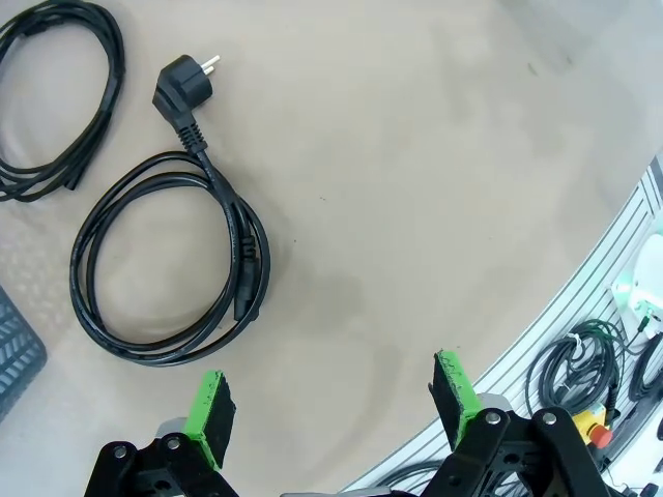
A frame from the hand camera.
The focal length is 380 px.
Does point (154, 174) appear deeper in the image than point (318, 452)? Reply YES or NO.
NO
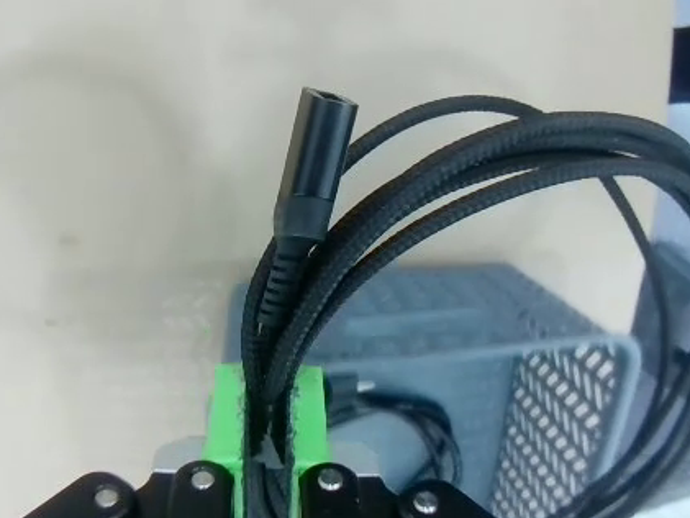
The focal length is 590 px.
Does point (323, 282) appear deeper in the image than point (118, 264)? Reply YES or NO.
NO
